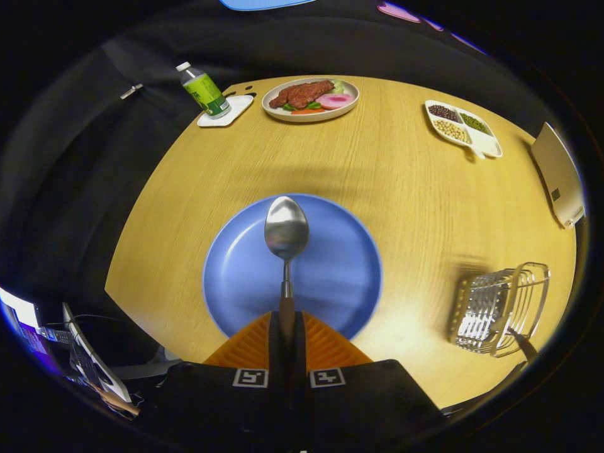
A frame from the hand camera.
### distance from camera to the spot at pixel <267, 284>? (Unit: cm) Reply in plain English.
22.4 cm.

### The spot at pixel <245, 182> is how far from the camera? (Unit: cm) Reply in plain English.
Around 30.0 cm.

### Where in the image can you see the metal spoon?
<286, 234>

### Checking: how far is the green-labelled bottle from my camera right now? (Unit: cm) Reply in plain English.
That's 31.5 cm.

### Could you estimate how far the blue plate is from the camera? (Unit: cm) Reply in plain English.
That's 23.3 cm.

